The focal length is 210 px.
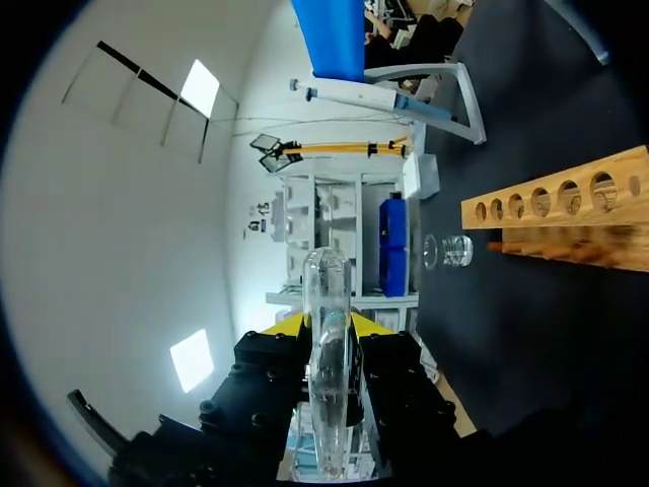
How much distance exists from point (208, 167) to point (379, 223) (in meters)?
2.113

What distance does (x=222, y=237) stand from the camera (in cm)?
253.7

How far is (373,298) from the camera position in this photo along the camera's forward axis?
1813mm

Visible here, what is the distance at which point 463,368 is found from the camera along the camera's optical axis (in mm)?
291

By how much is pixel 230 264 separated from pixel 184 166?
4.480 feet

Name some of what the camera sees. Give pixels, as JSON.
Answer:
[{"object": "clear test tube", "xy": [330, 354]}, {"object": "glass beaker", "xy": [447, 251]}]

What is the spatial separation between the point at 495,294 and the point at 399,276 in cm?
155.6

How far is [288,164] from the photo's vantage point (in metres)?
2.184

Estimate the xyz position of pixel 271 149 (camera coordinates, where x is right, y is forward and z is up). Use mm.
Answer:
(-485, 1659, 735)

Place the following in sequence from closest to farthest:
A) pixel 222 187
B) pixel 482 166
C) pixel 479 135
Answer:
pixel 479 135 < pixel 482 166 < pixel 222 187

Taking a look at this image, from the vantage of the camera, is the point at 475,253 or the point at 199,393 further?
the point at 199,393

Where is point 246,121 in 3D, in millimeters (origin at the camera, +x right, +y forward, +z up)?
(-1146, 2532, 1618)

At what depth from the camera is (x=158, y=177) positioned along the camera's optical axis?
1421 mm

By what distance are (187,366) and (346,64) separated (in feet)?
8.361

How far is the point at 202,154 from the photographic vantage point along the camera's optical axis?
2.020 metres

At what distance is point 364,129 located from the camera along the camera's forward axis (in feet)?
7.536

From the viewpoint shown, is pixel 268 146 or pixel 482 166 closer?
pixel 482 166

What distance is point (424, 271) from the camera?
0.620 m
